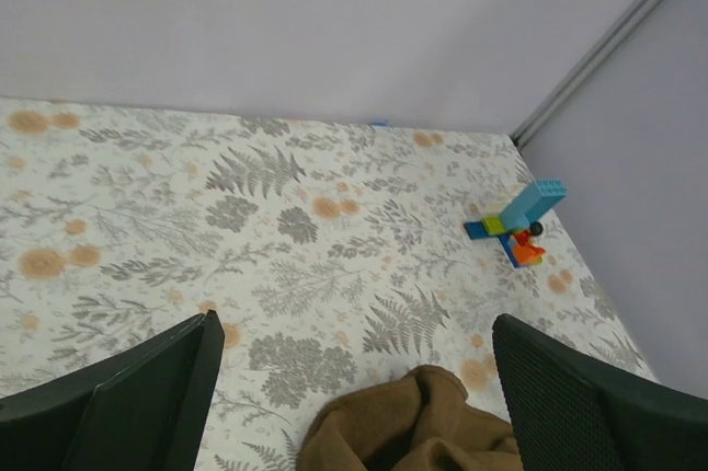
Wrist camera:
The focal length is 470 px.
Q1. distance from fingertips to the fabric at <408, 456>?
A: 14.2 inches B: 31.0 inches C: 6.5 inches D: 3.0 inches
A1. A

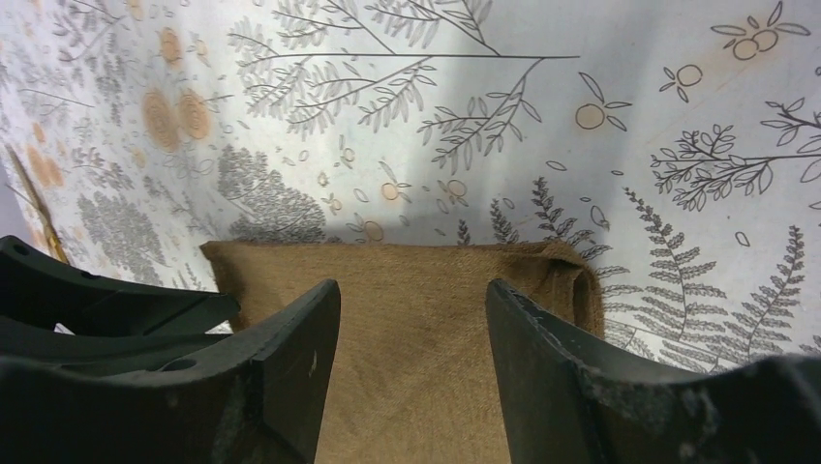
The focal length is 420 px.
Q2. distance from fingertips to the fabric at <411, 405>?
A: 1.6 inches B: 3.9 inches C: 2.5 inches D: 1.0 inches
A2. B

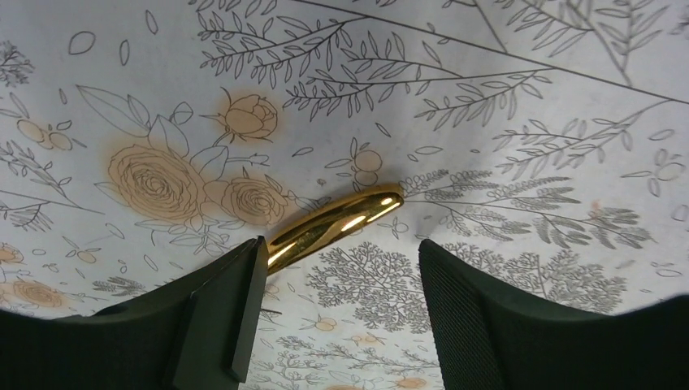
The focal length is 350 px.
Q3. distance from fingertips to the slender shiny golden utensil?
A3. 0.7 inches

